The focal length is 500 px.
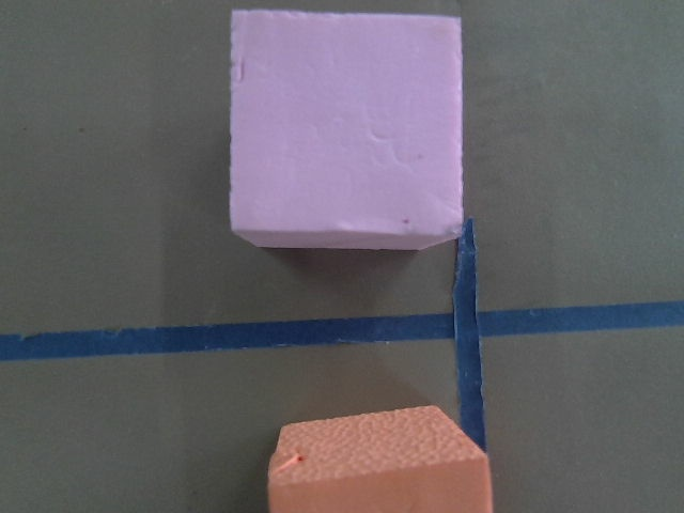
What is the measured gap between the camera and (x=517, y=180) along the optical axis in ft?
0.639

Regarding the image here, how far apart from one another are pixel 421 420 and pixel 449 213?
0.078 metres

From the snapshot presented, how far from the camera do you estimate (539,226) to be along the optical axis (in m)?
0.194

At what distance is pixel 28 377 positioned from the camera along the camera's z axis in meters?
0.182

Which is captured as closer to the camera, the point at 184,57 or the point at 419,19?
the point at 419,19

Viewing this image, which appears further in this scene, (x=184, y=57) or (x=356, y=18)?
(x=184, y=57)

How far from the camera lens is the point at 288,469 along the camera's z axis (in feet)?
0.459

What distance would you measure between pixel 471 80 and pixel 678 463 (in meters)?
0.170

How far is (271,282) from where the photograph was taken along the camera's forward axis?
18.8cm

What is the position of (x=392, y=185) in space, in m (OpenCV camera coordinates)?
(0.014, -0.019, 0.132)

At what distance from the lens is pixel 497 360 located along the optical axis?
7.52 inches

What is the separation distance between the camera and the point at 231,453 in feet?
0.606

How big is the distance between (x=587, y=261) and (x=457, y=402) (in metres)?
0.075

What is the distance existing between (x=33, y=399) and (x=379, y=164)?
0.154 metres

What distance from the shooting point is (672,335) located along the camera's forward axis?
0.639 feet

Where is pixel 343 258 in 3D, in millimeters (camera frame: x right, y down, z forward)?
(1, 0, 190)

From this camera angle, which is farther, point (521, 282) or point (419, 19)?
point (521, 282)

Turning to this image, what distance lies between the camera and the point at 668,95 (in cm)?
19.9

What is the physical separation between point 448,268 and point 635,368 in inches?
3.28

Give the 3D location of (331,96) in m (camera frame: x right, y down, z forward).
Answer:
(-0.003, -0.043, 0.132)

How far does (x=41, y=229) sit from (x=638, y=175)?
231 millimetres
